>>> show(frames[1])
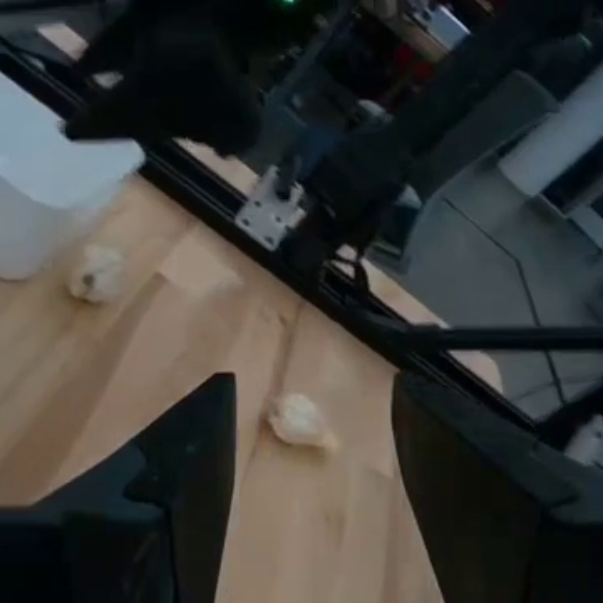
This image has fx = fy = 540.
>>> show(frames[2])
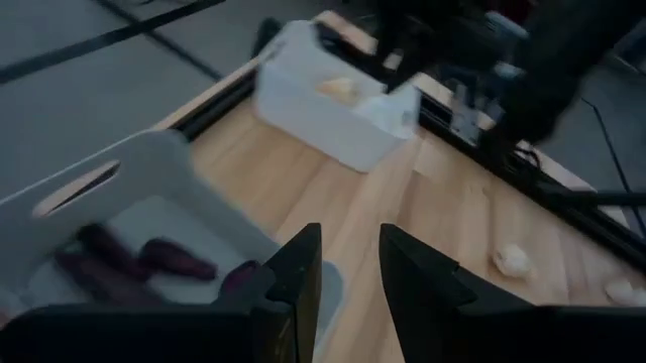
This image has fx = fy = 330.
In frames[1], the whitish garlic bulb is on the left.
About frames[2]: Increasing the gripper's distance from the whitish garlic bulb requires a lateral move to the left.
